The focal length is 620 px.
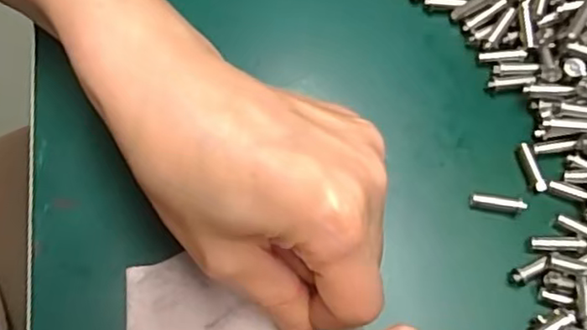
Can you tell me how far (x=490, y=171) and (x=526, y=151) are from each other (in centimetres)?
1.7

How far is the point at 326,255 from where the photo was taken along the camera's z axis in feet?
0.58

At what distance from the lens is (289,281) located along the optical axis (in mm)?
209

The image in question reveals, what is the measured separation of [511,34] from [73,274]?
211 mm

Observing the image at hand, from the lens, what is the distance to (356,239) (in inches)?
6.88

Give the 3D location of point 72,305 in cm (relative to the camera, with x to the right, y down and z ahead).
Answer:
(-8.4, 5.3, 23.5)

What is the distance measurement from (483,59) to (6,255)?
38.6 centimetres

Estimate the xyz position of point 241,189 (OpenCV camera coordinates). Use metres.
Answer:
(-0.015, 0.007, 0.178)

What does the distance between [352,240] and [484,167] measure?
10.5 centimetres

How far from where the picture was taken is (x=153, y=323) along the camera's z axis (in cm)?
22.9

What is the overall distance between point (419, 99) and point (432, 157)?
0.03 metres

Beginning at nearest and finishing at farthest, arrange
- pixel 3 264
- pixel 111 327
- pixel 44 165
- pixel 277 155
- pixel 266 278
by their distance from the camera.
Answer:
1. pixel 277 155
2. pixel 266 278
3. pixel 111 327
4. pixel 44 165
5. pixel 3 264

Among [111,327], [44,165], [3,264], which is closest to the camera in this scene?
[111,327]

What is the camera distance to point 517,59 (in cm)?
27.2

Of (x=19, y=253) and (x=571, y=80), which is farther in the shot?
(x=19, y=253)

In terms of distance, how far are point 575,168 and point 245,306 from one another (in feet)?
0.47

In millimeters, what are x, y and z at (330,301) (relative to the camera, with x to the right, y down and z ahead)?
(11, 42, 188)

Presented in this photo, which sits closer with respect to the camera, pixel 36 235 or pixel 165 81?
pixel 165 81

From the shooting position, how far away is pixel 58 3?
0.664 feet

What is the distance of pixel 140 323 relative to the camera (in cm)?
22.8

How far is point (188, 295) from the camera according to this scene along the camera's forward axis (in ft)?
0.77

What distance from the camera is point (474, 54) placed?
278 millimetres

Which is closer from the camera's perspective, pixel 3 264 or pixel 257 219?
pixel 257 219
